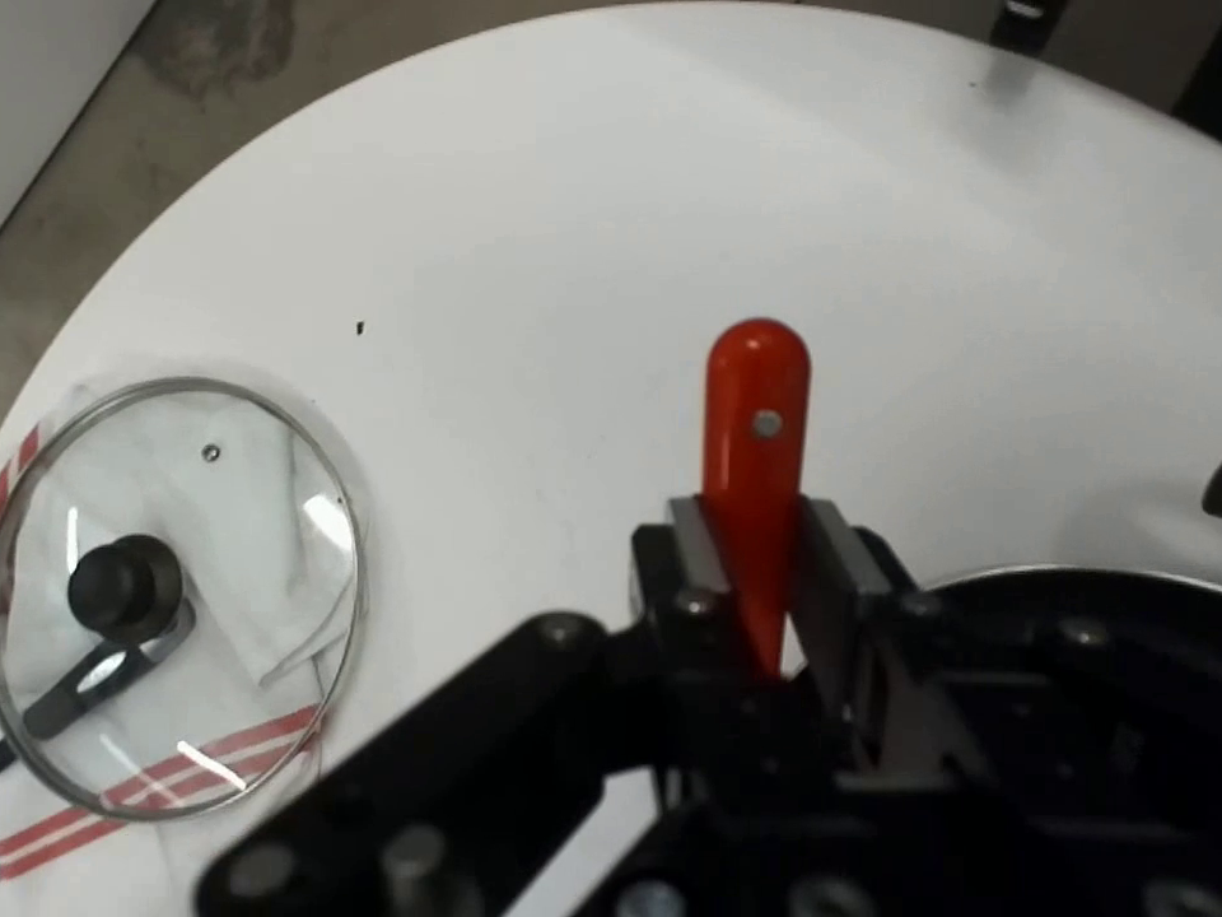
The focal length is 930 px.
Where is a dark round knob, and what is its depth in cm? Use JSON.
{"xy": [126, 575], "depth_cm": 47.2}
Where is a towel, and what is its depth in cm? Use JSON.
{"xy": [189, 469], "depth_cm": 52.0}
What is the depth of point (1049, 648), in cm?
11.8
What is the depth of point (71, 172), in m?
1.640
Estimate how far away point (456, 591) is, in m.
0.490
